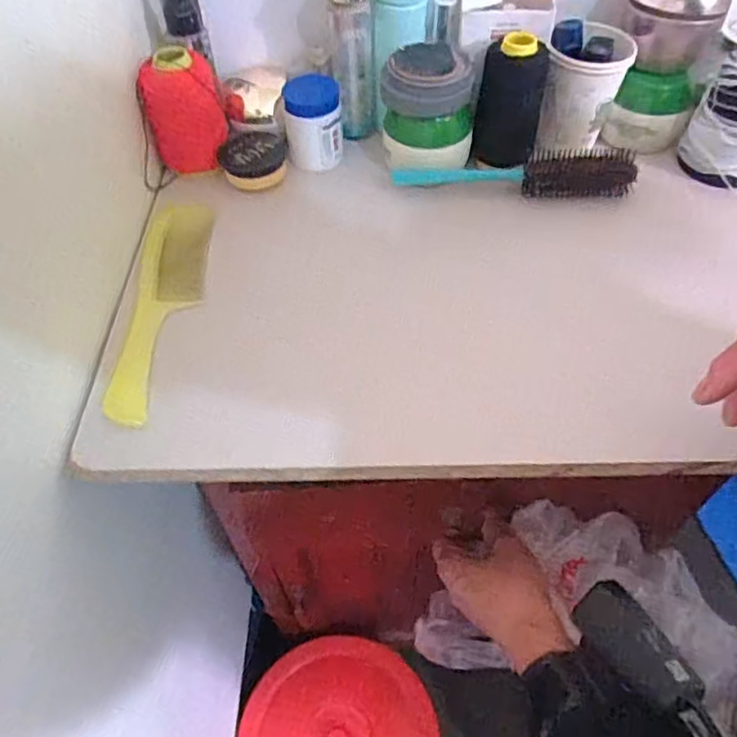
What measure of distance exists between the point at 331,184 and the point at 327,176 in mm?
13

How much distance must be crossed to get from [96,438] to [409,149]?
335 millimetres

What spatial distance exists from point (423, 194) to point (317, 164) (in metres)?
0.106

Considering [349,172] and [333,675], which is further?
[333,675]

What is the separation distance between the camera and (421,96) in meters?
0.474

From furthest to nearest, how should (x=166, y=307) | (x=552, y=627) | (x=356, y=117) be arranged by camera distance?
(x=356, y=117)
(x=166, y=307)
(x=552, y=627)

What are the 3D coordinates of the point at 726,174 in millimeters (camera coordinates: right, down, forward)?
(303, -164, 509)

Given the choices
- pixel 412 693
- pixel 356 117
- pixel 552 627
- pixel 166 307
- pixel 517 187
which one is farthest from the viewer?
pixel 412 693

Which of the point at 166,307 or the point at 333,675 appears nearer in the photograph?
the point at 166,307

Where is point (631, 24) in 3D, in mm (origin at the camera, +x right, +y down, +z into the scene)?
(223, -292, 511)

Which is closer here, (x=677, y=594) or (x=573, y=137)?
(x=677, y=594)

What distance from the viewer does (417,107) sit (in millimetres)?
481

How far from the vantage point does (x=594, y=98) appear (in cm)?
50.3

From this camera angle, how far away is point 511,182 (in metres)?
0.507

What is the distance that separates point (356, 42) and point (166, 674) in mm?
678

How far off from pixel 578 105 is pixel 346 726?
73.2cm

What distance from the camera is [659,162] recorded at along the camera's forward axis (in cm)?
54.7

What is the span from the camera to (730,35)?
1.685ft

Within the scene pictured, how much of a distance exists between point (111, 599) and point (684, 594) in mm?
553

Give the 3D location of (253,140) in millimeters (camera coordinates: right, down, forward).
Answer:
(-101, -201, 532)

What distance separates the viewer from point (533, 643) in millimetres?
367

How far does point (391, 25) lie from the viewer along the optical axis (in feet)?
1.657

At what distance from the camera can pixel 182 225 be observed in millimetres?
508
